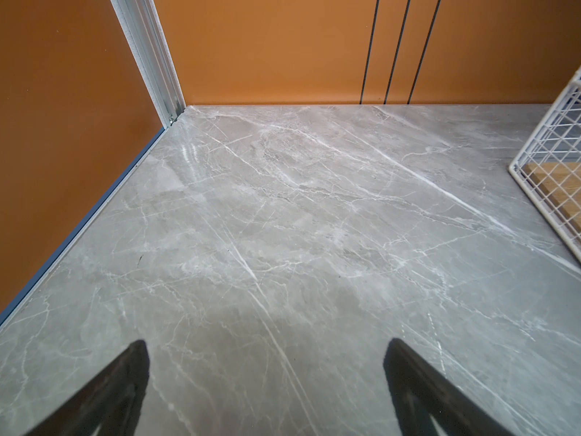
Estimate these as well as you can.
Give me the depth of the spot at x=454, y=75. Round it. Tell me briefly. Roughly 38 centimeters from the viewpoint.
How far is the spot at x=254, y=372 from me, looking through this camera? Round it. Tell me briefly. Close to 16 centimeters.
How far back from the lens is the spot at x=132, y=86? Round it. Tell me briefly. Estimated at 35 centimeters.
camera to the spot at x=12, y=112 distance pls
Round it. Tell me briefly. 20 centimeters or so.
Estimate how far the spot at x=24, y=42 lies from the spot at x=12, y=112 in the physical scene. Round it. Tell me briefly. Straight line: 7 centimeters.
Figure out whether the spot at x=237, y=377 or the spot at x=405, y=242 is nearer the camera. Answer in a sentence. The spot at x=237, y=377 is in front.
